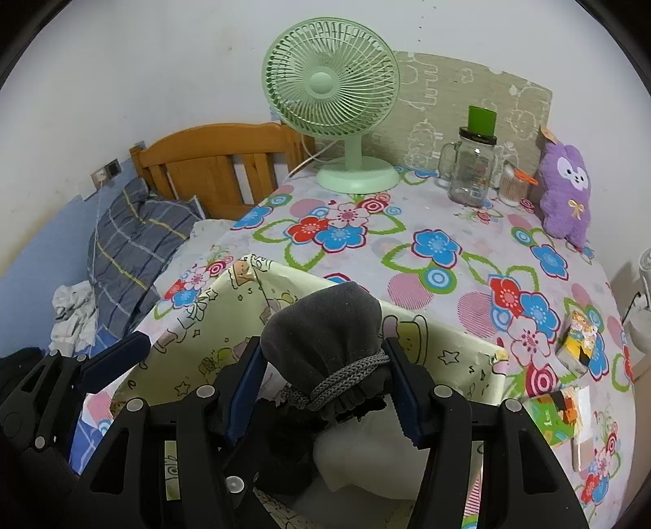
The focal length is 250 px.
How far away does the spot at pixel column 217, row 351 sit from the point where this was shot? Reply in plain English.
The camera sees the spot at pixel column 217, row 351 at a depth of 17.8 cm.
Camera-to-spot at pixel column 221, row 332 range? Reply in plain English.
Judging by eye, the spot at pixel column 221, row 332 is 17.9 cm from the camera.
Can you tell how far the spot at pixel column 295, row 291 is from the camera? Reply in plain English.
In this image, the depth of the spot at pixel column 295, row 291 is roughly 17.5 cm.
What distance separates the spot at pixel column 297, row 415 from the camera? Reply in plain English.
The estimated depth of the spot at pixel column 297, row 415 from the camera is 14.7 cm.
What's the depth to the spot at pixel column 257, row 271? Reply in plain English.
Seen from the camera, the spot at pixel column 257, row 271 lies at a depth of 18.6 cm.
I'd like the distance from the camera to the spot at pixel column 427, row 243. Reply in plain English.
The spot at pixel column 427, row 243 sits 33.2 cm from the camera.
